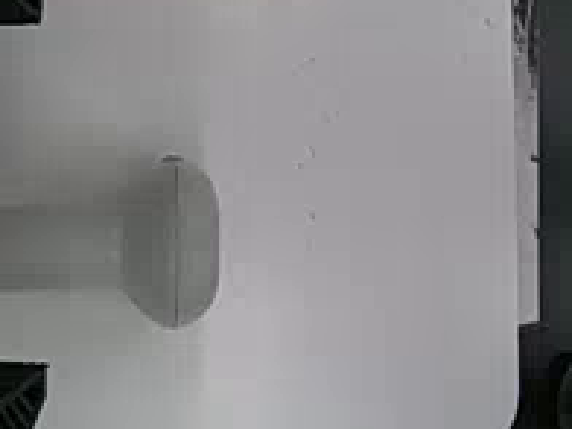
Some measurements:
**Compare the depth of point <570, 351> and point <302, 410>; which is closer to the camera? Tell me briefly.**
Point <302, 410>, it seems.

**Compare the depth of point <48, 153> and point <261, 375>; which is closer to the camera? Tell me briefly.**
Point <48, 153>, it seems.

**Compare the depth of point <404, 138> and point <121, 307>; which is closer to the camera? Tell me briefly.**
Point <121, 307>, it seems.

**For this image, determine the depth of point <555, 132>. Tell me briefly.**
204.8 cm from the camera.

